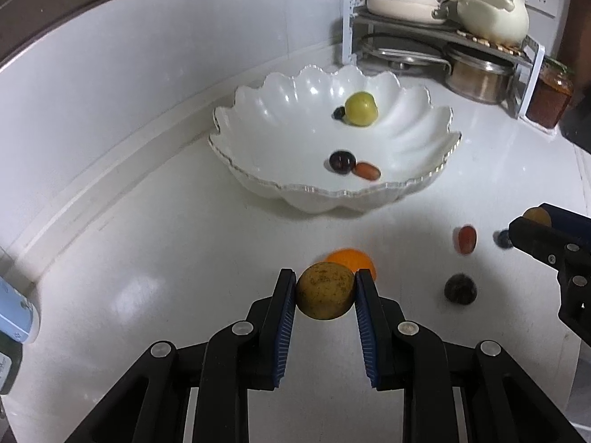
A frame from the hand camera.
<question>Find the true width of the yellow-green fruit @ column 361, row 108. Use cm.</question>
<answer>About 4.6 centimetres</answer>
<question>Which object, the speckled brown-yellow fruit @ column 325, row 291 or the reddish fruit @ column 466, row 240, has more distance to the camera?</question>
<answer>The reddish fruit</answer>
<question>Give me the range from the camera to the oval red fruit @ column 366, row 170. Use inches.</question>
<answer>About 11.6 inches</answer>
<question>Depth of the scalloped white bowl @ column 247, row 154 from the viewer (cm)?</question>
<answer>About 30.8 centimetres</answer>
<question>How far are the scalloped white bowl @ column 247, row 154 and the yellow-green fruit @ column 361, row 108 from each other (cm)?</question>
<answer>About 16.1 centimetres</answer>
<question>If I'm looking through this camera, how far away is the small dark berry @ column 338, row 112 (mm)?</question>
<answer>About 383 millimetres</answer>
